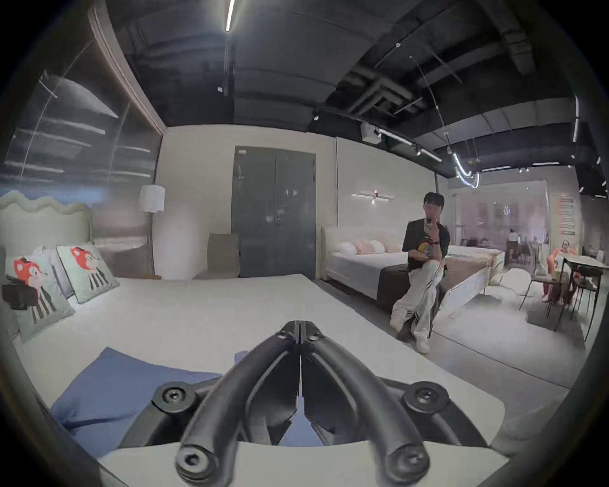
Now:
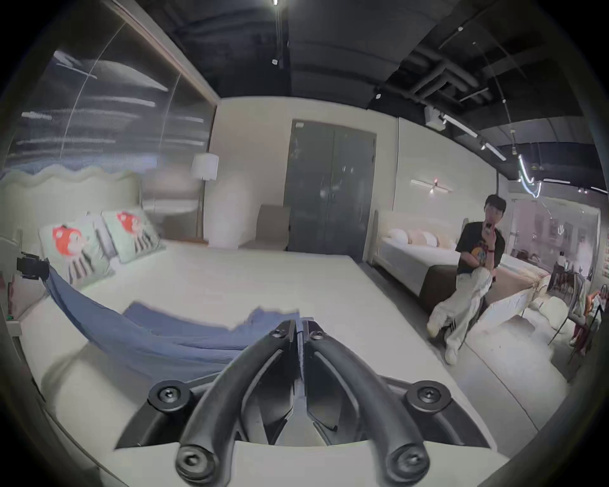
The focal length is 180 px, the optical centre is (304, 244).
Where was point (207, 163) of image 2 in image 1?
[154, 195]
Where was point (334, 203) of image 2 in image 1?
[281, 226]
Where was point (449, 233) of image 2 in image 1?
[395, 238]
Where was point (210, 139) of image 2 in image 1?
[156, 170]
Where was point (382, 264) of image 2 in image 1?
[335, 277]
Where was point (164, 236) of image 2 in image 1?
[116, 274]
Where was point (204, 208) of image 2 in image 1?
[152, 244]
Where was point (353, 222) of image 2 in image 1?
[301, 242]
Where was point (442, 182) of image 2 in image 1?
[382, 191]
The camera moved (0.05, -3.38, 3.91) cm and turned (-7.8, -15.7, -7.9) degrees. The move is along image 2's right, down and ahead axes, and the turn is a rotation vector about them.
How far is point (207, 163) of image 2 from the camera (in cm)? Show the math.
Match in image 1: (154, 195)
Lens distortion: too large to triangulate
Depth ≈ 187.0 cm
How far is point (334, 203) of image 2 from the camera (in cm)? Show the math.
Match in image 1: (281, 226)
Lens distortion: small
With the camera's turn undone = (281, 226) rotated by (7.8, 15.7, 7.9) degrees = (335, 201)
Parallax in y = 201 − 203 = -2 px, too small to triangulate
Depth ≈ 283.0 cm
